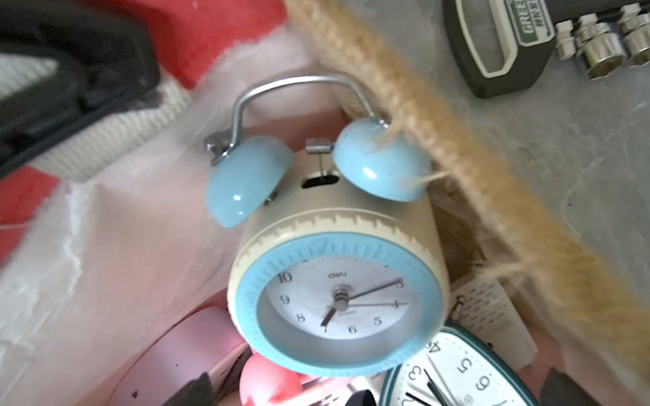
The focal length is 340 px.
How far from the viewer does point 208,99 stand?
9.6cm

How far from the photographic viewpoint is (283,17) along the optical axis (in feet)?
0.264

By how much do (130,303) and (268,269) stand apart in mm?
77

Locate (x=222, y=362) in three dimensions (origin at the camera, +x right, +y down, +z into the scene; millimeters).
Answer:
(-57, 86, 203)

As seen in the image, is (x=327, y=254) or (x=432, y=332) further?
(x=432, y=332)

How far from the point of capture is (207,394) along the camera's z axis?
0.095 meters

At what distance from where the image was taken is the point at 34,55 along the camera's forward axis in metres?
0.066

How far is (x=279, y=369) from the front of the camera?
0.177 meters

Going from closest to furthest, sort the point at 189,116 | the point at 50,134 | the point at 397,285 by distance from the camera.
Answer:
the point at 50,134, the point at 189,116, the point at 397,285

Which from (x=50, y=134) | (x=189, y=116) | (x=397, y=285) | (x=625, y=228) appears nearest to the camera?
(x=50, y=134)

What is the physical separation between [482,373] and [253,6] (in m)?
0.171

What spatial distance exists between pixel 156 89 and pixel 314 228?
5.0 cm

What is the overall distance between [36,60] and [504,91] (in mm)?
301

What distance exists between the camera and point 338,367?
14.0 cm

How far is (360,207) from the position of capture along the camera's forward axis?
103mm

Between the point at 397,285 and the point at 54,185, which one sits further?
the point at 397,285

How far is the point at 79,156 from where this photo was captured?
8.3cm

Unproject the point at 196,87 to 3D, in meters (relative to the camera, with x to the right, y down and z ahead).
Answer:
(-0.032, -0.027, 0.091)

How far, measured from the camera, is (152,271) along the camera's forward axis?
146 mm

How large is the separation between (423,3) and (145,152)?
0.980 ft

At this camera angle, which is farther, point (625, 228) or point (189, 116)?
point (625, 228)

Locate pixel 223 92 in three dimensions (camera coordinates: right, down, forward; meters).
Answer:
(-0.027, -0.028, 0.096)

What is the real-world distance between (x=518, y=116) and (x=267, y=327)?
0.270 metres
